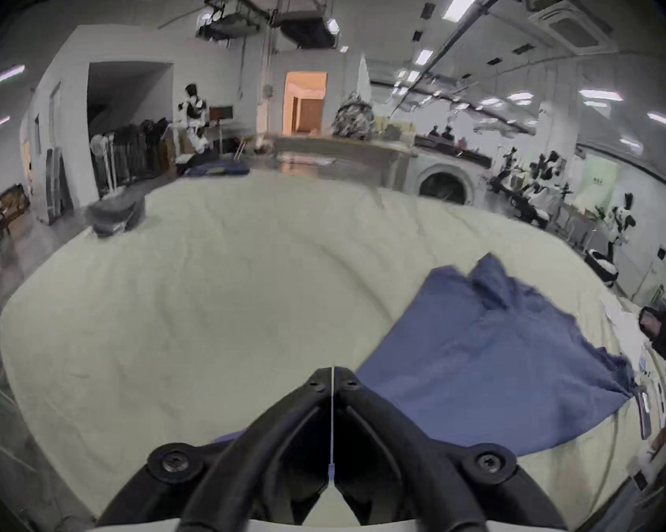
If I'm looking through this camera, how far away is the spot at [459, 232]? ~0.596 meters
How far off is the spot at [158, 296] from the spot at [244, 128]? ~5.914 meters
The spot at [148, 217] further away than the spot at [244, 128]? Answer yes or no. No
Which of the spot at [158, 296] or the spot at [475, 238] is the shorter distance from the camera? The spot at [158, 296]
